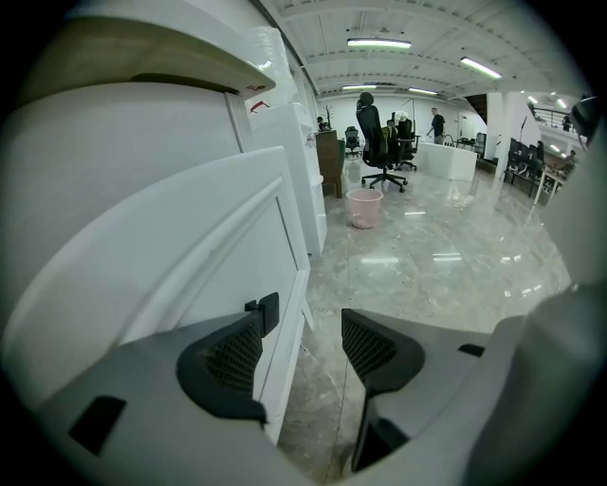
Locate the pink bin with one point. (363, 208)
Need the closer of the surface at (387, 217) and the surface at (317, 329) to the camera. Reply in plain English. The surface at (317, 329) is the nearer one.
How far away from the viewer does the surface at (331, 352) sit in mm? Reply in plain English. It's about 482 mm away.
